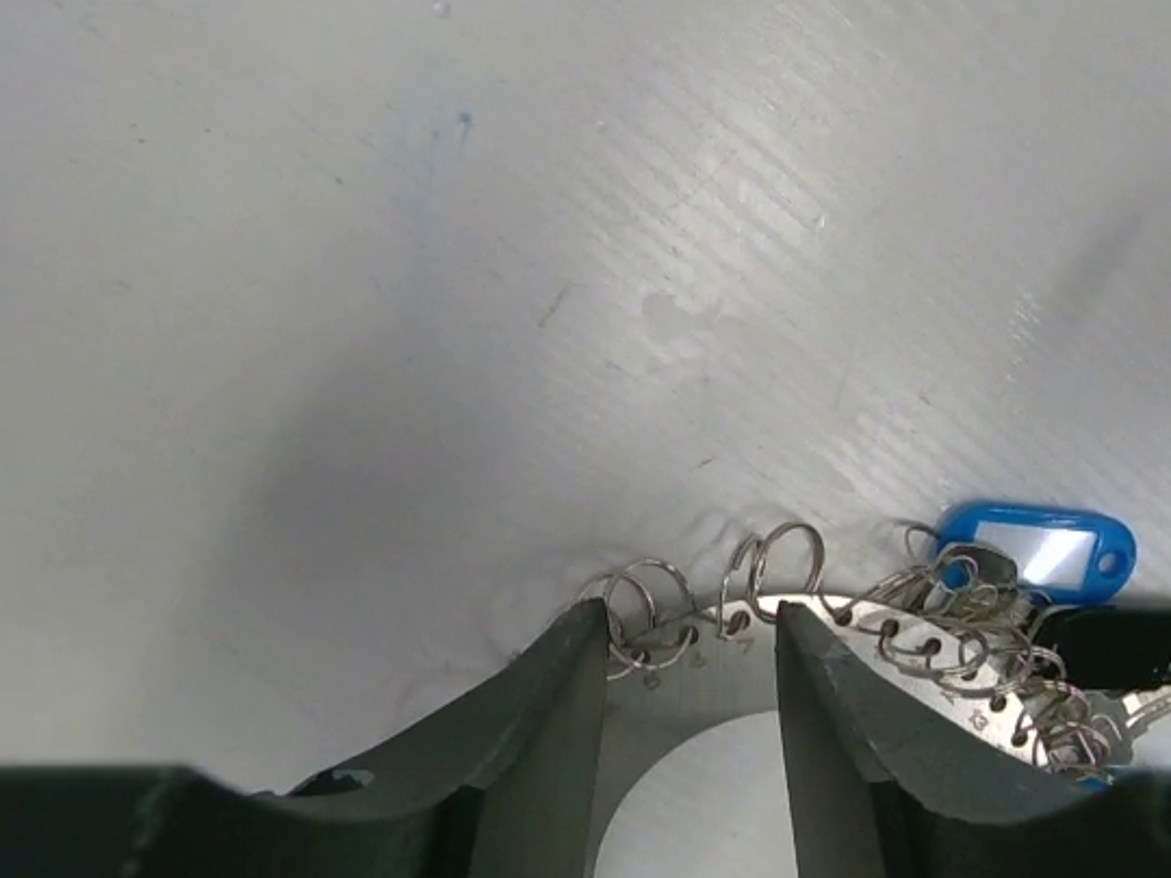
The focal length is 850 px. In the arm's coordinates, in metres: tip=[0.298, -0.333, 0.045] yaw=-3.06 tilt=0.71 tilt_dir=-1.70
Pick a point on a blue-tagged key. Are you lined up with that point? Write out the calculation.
Blue-tagged key: at (1076, 558)
Going straight down, the gripper lands at: (665, 570)
Offset right in the image: about 0.094 m
Offset up in the image: about -0.001 m
Image right, in the arm's axes = (cos(yaw), sin(yaw)) = (cos(-3.06), sin(-3.06)) = (-0.997, -0.082)
Image up, in the arm's axes = (-sin(yaw), cos(yaw)) = (0.082, -0.997)
Move = offset right * image right + offset up * image up = 0.094 * (-0.997, -0.082) + (-0.001) * (0.082, -0.997) = (-0.094, -0.007) m
Target = tip + move = (0.298, -0.333) + (-0.094, -0.007) = (0.204, -0.340) m
Length of the move = sqrt((-0.094)^2 + (-0.007)^2) = 0.094 m
Lined up (within 0.02 m)? 0.094 >= 0.02, so no
